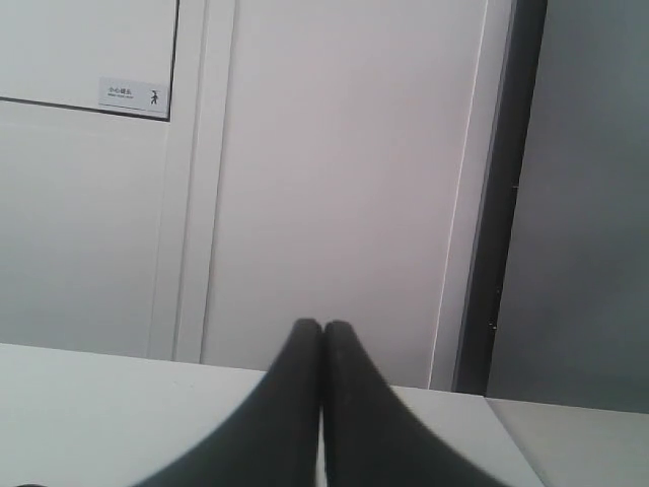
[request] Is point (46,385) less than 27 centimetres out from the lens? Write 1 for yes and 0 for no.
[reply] 0
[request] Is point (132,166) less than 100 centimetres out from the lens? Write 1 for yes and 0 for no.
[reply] 1
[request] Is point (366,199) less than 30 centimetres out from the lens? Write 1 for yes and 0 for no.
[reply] 0
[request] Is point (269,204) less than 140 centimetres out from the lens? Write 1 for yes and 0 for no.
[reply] 1
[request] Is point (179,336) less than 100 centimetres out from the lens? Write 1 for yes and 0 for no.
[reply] 1
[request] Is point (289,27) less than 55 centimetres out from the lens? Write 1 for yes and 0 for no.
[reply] 0
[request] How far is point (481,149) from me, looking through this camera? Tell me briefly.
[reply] The image puts point (481,149) at a depth of 82 centimetres.
